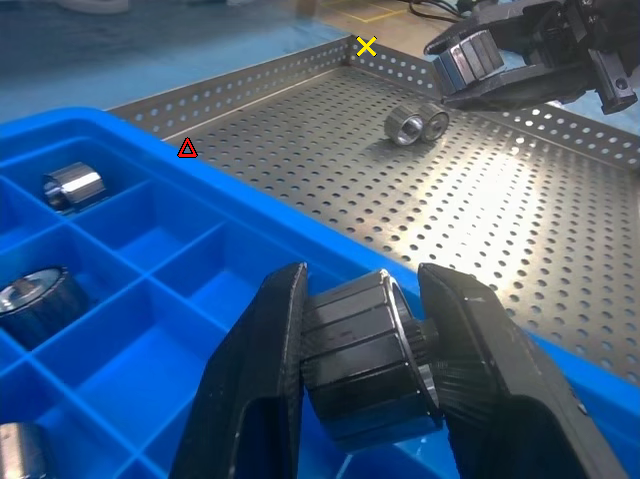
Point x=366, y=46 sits 52.6 cm from the camera.
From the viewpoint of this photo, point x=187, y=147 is 32.6 cm away.
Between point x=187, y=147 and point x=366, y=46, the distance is 32.2 cm.
